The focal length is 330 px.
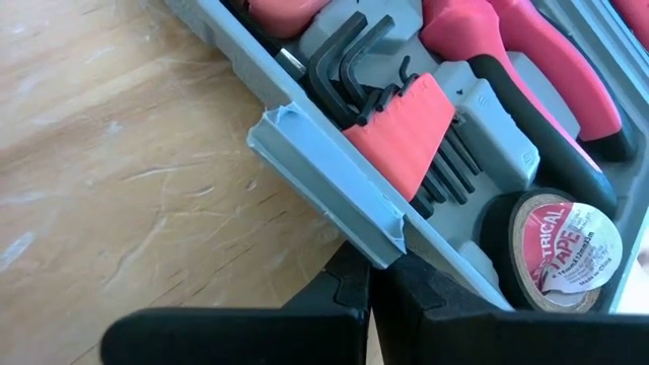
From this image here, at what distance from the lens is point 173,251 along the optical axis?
87 mm

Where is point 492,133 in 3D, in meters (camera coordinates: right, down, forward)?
(0.058, -0.019, 0.115)

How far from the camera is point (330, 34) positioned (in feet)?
0.327

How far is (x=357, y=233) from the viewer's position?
7.7 cm

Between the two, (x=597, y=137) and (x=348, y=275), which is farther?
(x=597, y=137)

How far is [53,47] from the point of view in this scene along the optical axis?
0.084 meters

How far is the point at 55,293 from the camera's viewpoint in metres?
0.077

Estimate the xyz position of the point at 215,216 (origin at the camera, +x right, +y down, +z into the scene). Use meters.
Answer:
(-0.032, 0.009, 0.092)

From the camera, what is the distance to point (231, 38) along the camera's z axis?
0.272 feet

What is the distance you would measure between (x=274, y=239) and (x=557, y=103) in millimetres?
130

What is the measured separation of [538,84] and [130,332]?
0.517 ft

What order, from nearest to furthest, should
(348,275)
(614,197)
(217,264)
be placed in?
1. (348,275)
2. (217,264)
3. (614,197)

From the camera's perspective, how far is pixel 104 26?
0.291 feet

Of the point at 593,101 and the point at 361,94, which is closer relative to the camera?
the point at 361,94

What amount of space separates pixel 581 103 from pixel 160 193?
16.5cm

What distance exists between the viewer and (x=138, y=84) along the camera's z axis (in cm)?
9.0

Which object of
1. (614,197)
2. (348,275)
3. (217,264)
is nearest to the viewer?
(348,275)

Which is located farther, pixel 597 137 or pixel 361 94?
pixel 597 137

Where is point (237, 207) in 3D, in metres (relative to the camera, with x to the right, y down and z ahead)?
(-0.026, 0.006, 0.095)

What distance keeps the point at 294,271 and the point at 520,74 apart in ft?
0.382

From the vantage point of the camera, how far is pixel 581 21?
15.0 cm

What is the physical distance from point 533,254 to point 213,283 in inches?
4.09

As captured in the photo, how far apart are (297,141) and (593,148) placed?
0.147 metres
